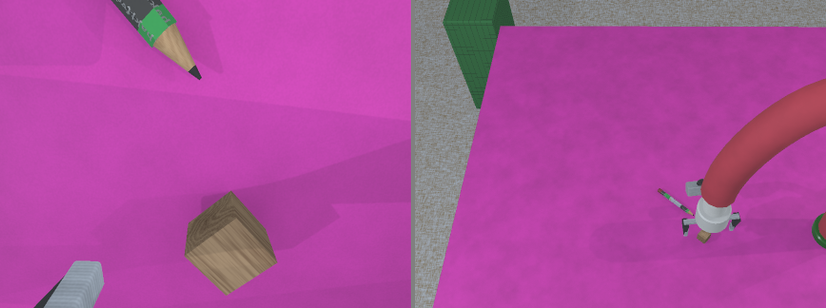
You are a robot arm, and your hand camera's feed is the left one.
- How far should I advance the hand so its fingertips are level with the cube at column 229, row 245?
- 0.8 cm or so.
